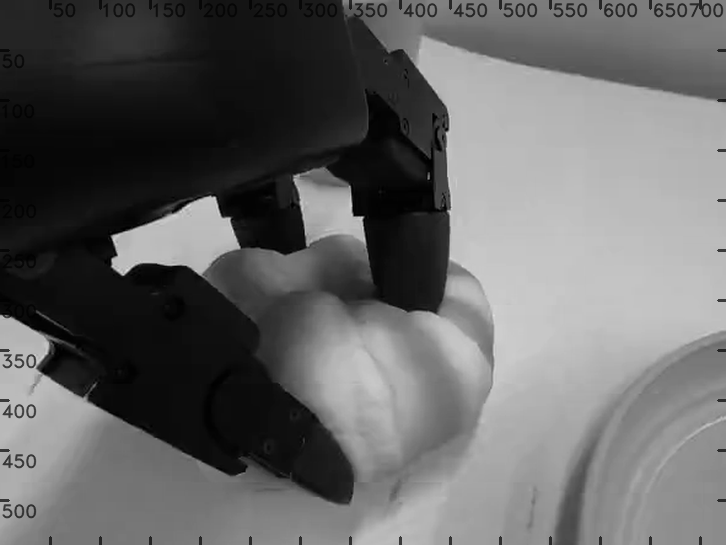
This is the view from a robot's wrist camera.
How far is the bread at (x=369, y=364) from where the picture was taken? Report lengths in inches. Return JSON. {"result_in": 4.9}
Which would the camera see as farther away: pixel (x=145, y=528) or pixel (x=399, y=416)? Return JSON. {"result": "pixel (x=145, y=528)"}
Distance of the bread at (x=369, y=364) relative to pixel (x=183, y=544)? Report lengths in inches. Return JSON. {"result_in": 3.6}
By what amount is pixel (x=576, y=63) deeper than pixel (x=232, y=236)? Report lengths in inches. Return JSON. {"result_in": 6.4}
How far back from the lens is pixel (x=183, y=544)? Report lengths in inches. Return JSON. {"result_in": 6.1}
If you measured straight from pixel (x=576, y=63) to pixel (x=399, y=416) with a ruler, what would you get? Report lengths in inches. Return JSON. {"result_in": 15.6}
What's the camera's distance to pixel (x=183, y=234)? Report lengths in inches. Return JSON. {"result_in": 9.7}
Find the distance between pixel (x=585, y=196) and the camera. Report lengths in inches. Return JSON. {"result_in": 10.2}
